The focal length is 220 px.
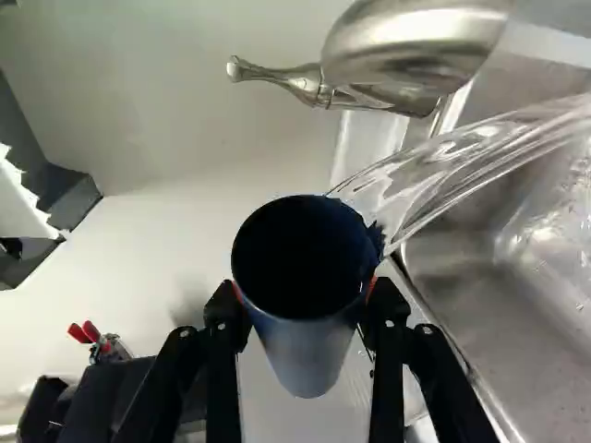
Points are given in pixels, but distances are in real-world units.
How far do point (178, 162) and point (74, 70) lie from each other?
0.551 ft

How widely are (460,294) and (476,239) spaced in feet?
0.395

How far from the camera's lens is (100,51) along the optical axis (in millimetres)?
280

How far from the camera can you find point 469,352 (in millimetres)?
289

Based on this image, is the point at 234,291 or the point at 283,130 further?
the point at 283,130

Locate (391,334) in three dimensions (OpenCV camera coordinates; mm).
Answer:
(46, 56, 117)

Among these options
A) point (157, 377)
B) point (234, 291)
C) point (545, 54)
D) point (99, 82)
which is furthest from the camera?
point (99, 82)

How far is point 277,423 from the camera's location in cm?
38.3

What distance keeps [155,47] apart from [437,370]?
0.448 meters

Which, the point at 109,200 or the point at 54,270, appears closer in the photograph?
the point at 109,200

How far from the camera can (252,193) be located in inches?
17.91

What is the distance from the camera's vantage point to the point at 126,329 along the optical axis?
630 millimetres

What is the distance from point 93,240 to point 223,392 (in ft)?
1.738

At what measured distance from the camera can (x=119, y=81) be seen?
0.999 feet

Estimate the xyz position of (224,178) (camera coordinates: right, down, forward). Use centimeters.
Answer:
(-15.1, -9.8, 42.4)

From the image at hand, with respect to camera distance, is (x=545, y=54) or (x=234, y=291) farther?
(x=545, y=54)

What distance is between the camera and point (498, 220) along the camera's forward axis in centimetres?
39.0

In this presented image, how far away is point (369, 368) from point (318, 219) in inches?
18.17

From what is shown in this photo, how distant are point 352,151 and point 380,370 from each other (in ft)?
1.265

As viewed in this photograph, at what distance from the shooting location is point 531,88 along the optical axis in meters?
0.262

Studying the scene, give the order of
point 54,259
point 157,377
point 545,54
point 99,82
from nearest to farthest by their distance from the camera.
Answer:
point 157,377
point 545,54
point 99,82
point 54,259

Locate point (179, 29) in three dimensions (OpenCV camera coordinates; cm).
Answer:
(-16.4, -26.5, 28.6)

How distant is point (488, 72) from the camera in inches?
9.79
